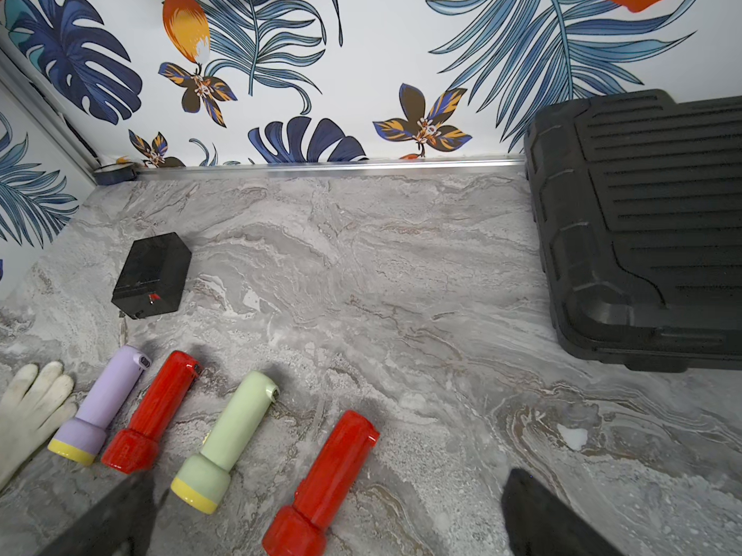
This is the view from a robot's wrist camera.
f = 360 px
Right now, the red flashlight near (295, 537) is 216mm from the gripper tips.
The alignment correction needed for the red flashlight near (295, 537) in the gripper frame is 28mm left and 189mm down.
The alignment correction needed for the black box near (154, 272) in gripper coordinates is 235mm left and 101mm down.
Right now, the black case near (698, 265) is 329mm from the gripper tips.
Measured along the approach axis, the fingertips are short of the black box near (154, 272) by 361mm.
